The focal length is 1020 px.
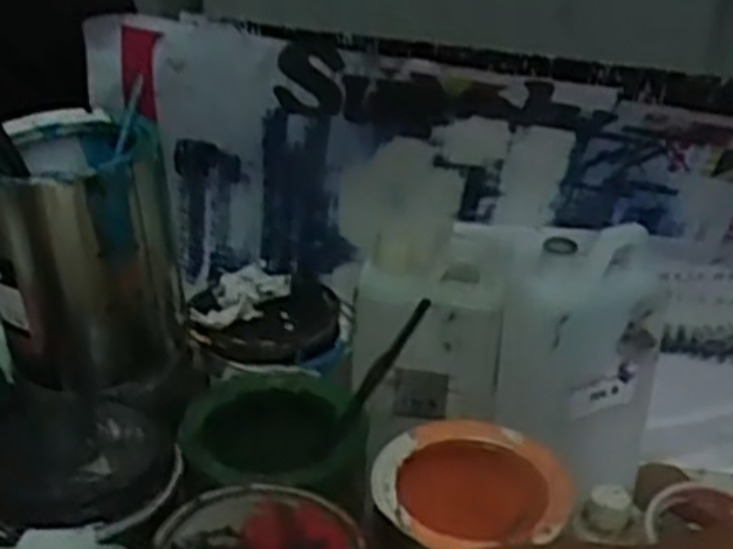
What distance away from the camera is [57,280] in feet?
1.927

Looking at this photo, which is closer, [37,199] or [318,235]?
[37,199]

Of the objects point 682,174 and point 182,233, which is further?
point 182,233

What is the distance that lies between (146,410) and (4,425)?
81 millimetres

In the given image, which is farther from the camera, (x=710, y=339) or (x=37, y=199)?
(x=710, y=339)

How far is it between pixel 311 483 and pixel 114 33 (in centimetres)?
28.6

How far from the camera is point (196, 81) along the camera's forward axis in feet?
2.014

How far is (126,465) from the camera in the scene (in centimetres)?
55.3

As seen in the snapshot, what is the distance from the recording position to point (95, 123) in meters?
0.634

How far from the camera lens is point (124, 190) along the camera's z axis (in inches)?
22.21

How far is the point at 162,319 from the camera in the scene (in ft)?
2.078

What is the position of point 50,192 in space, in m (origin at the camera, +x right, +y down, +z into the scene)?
(-0.173, -0.045, 0.561)

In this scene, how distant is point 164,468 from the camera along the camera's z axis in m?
0.571

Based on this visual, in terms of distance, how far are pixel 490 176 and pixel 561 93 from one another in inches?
3.33

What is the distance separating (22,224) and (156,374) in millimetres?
127

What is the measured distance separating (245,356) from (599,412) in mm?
238

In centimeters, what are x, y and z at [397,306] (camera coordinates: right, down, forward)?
(2.0, 2.1, 64.7)

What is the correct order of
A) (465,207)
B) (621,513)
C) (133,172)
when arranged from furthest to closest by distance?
(465,207), (621,513), (133,172)

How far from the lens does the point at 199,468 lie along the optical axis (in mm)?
576

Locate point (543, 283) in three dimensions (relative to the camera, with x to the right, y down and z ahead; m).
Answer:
(0.114, 0.006, 0.654)

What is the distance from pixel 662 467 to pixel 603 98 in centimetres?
32.0

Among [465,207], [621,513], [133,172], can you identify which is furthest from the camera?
[465,207]

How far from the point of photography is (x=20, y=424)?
597mm
